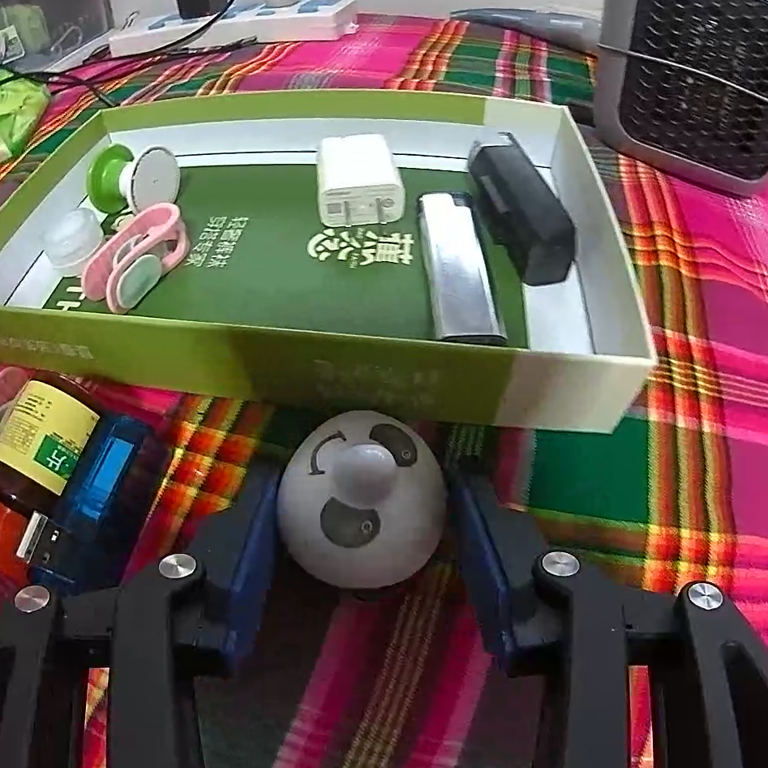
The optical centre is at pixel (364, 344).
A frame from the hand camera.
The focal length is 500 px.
Question: Give three numbers, x, y, z, in mm: the position of the pink clip relative to the camera, with axes x right, y down, z forward.
Answer: (-83, -48, 184)

Question: What is the position of the white panda-faced ball in mm, measured from the camera along the axes x right, y down, z forward?
Answer: (0, 31, 101)

